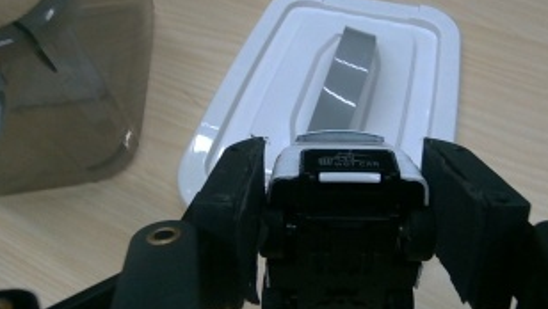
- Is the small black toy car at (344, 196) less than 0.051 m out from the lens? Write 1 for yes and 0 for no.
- 0
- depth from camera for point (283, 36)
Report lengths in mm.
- about 323 mm
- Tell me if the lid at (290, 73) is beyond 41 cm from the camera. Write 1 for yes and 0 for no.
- 0
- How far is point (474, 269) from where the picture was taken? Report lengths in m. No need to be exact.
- about 0.07 m
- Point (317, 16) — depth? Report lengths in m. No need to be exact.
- about 0.33 m
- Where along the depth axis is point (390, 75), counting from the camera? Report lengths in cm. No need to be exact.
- about 29 cm
